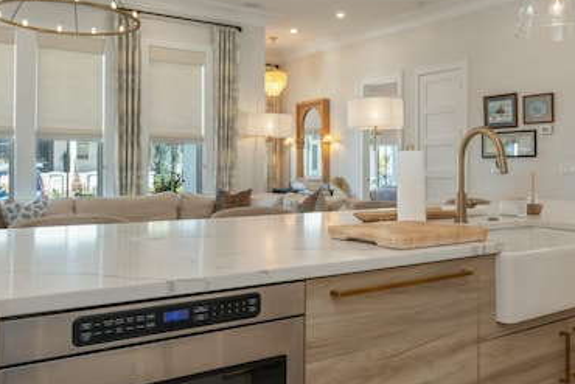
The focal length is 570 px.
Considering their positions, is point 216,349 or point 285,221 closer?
point 216,349

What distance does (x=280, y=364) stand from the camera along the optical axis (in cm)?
125

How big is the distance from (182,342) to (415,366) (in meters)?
0.63

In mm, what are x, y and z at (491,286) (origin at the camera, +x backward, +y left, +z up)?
(-1591, -591, -275)

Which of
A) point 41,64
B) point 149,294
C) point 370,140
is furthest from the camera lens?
point 370,140

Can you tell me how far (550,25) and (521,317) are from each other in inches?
74.6

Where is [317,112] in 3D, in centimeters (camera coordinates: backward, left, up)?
(-909, -50, 127)

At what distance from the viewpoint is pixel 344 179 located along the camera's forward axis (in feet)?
27.8

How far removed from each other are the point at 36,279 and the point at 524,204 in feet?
6.86

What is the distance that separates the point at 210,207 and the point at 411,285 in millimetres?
4758

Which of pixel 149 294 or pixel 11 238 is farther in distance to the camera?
pixel 11 238

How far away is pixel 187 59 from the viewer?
7.18 meters

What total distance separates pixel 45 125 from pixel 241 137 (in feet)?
7.34

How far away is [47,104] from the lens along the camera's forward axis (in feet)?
21.1

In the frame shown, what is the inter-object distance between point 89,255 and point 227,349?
19.3 inches

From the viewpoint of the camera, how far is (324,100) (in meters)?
8.88

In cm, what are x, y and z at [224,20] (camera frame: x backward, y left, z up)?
(-737, 78, 219)

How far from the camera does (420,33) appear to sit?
23.3 ft

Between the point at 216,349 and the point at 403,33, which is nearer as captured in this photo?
the point at 216,349

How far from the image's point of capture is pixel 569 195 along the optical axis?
17.9 feet

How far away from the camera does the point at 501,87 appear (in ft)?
19.9

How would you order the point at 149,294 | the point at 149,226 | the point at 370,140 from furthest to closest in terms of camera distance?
the point at 370,140, the point at 149,226, the point at 149,294

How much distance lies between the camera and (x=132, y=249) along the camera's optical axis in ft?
5.15
